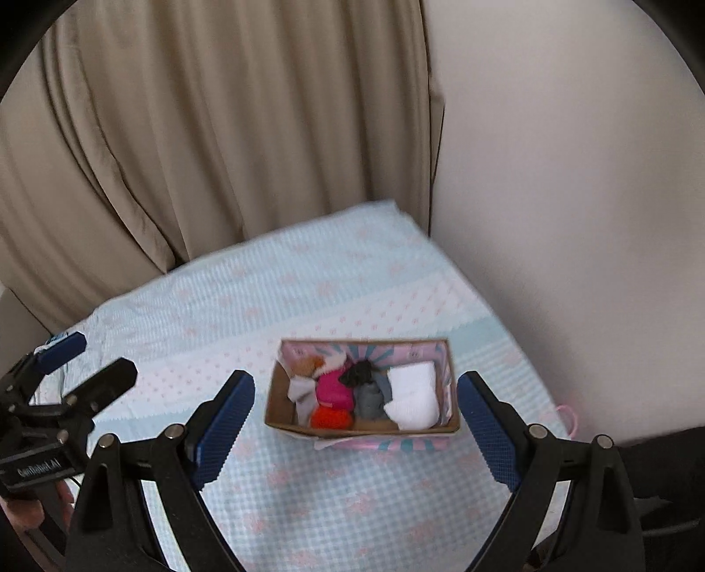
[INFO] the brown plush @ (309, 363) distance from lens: 493 mm
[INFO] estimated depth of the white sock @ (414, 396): 430 mm
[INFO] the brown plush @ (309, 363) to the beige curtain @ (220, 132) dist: 700 mm
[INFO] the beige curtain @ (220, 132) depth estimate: 623 mm
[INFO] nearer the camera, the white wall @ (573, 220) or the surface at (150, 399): The white wall @ (573, 220)
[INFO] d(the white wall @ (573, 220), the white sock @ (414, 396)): 460 mm
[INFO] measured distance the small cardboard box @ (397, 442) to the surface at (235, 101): 917 mm
